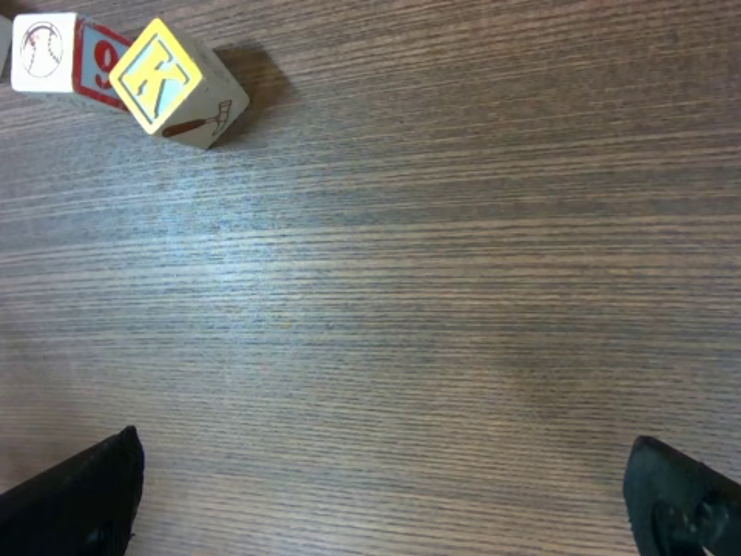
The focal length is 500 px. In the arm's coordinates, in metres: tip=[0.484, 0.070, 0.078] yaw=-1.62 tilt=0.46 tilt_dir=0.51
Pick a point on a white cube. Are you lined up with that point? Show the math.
White cube: at (68, 48)
Going straight down, the gripper lands at: (447, 365)
Offset right in the picture: about -0.139 m
Offset up in the picture: about 0.115 m
Picture right, in the arm's axes = (cos(yaw), sin(yaw)) = (cos(-1.62), sin(-1.62)) = (-0.049, -0.999)
Picture up, in the arm's axes = (-sin(yaw), cos(yaw)) = (0.999, -0.049)
Move = offset right * picture right + offset up * picture up = -0.139 * (-0.049, -0.999) + 0.115 * (0.999, -0.049) = (0.122, 0.133) m
New position = tip + move = (0.484, 0.070) + (0.122, 0.133) = (0.606, 0.203) m
Distance to move = sqrt(0.122^2 + 0.133^2) = 0.180 m
Lined up (within 0.02 m)? 0.180 >= 0.02, so no
